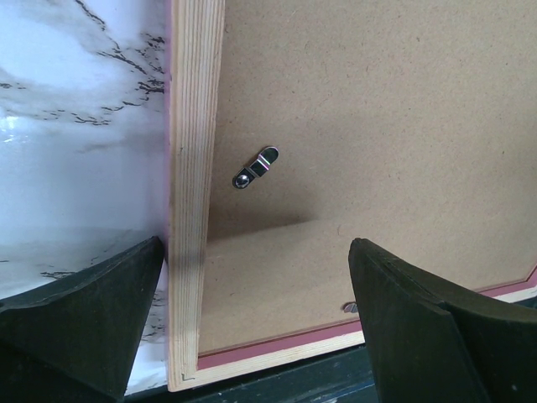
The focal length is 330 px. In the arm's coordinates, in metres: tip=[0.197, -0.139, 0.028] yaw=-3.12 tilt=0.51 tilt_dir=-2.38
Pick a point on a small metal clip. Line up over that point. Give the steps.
Small metal clip: pixel (260, 167)
Going straight down, the gripper lands at: (245, 228)
Gap right in the picture ≈ 0.009 m
Gap up in the picture ≈ 0.032 m
Picture right, in the arm's axes = (cos(yaw), sin(yaw)) = (cos(-3.12), sin(-3.12)) = (-1.000, -0.022)
Picture up, in the arm's axes = (-sin(yaw), cos(yaw)) = (0.022, -1.000)
Move = gap right · picture right + gap up · picture up = 0.009 · (-1.000, -0.022) + 0.032 · (0.022, -1.000) = (-0.008, -0.032) m
New position = tip + move = (0.197, -0.139) + (-0.008, -0.032) = (0.189, -0.171) m
Length of the move = √((-0.008)² + (-0.032)²) = 0.033 m
Lined up before moving (within 0.02 m)? 0.033 ≥ 0.02, so no
